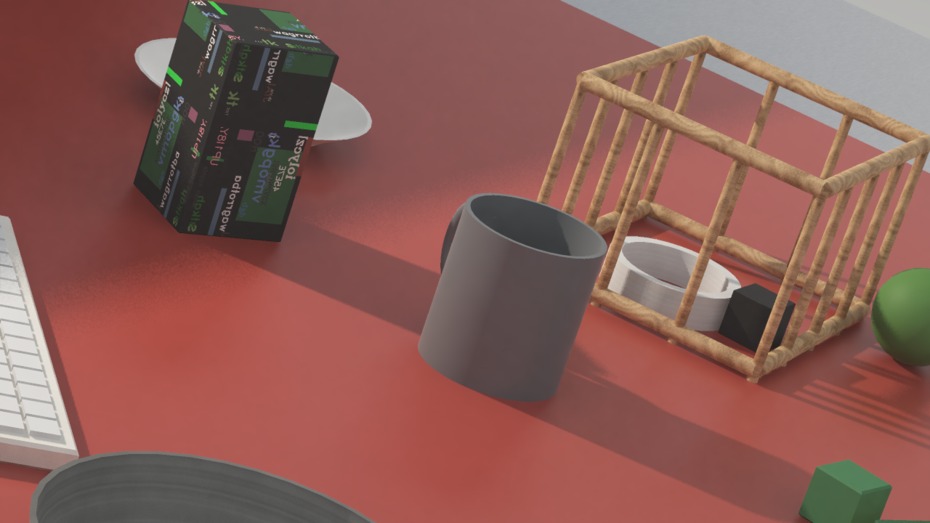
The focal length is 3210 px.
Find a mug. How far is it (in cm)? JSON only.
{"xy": [510, 296], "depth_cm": 187.4}
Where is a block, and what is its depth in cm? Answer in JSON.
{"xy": [844, 495], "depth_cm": 185.1}
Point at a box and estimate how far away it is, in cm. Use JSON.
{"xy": [235, 120], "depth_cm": 196.3}
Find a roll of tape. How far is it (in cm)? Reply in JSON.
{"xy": [674, 269], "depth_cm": 218.2}
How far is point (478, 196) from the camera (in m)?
1.921
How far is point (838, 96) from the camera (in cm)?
221.4
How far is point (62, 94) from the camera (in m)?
2.150
